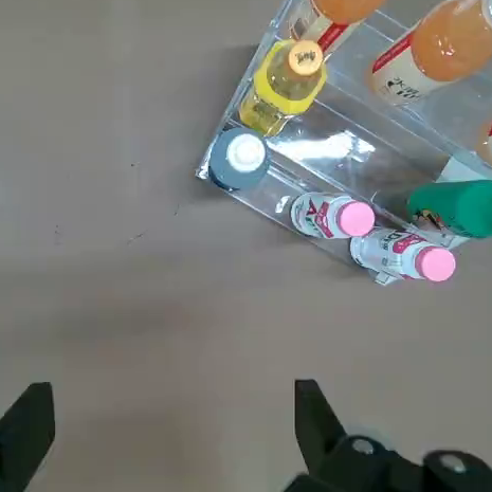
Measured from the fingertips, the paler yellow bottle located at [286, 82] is 29.0 cm away.
